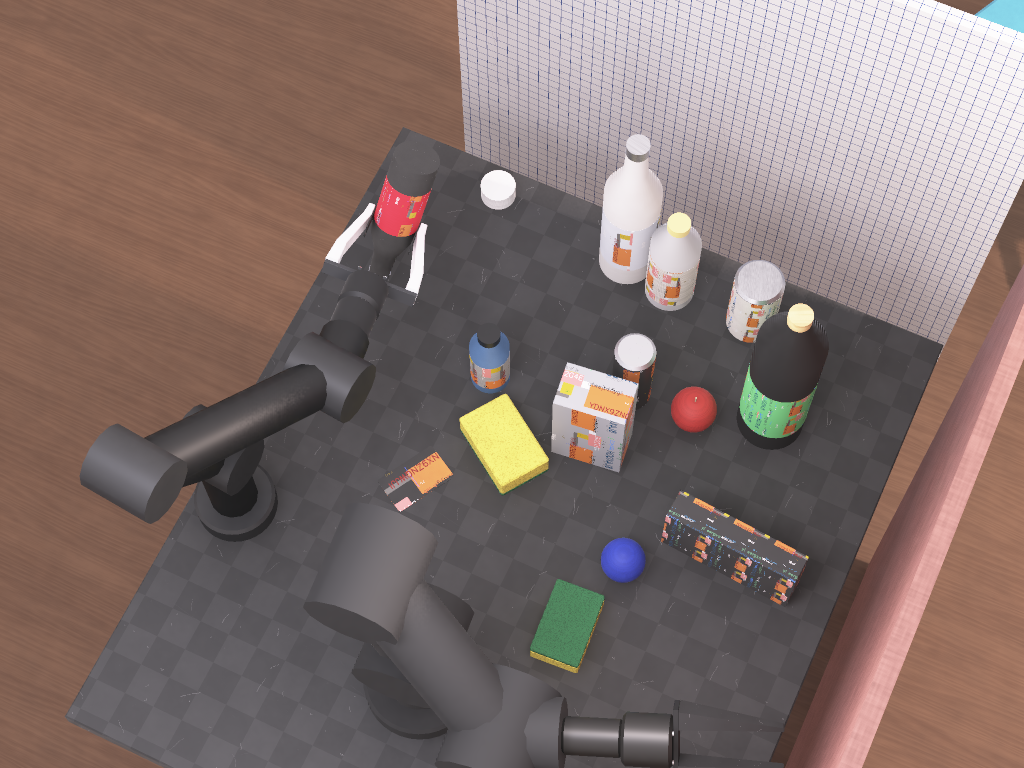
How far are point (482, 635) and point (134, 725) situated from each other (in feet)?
1.457

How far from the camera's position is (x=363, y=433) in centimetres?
248.5

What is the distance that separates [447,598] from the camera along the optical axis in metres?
2.152

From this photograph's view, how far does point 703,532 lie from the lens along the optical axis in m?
2.320

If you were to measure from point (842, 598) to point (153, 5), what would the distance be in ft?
5.964

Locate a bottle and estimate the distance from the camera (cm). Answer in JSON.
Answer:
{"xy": [489, 359], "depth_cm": 242.0}

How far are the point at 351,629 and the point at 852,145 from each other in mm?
1054

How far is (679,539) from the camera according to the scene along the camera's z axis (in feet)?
7.804

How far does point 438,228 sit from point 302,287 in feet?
3.289

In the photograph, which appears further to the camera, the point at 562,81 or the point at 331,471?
the point at 562,81

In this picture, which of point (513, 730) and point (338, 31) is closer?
point (513, 730)

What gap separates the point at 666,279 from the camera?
2.475m

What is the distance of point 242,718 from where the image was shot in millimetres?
2331

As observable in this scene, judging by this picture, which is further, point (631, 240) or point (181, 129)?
point (181, 129)

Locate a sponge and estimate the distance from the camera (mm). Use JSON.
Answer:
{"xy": [567, 626], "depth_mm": 2343}

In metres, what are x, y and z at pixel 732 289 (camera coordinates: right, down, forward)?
(0.288, -0.124, 2.463)

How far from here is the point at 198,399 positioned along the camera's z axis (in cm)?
347.5

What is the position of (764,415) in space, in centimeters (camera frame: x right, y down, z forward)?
(31.9, 4.0, 238.1)

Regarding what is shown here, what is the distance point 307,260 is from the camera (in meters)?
3.592
